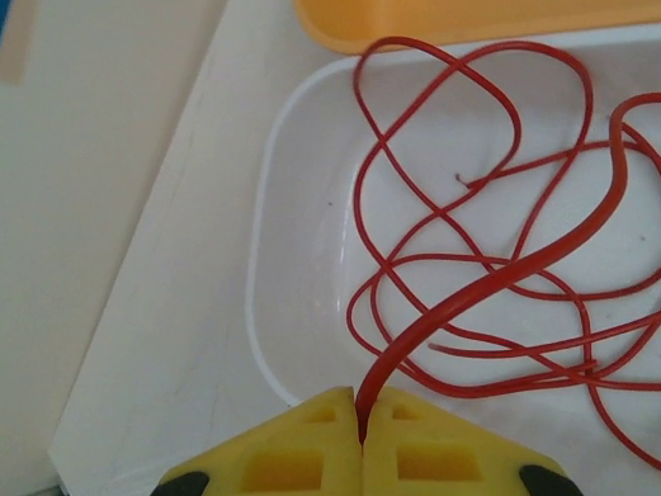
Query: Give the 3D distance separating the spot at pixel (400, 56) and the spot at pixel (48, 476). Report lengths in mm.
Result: 530 mm
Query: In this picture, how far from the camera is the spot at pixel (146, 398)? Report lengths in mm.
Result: 407 mm
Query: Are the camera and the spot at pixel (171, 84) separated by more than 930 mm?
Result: No
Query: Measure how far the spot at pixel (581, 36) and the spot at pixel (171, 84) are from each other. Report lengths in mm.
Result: 312 mm
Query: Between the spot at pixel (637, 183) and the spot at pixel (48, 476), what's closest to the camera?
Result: The spot at pixel (637, 183)
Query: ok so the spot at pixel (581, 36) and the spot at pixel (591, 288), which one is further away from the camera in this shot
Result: The spot at pixel (591, 288)
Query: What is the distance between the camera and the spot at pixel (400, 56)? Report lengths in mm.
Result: 207 mm
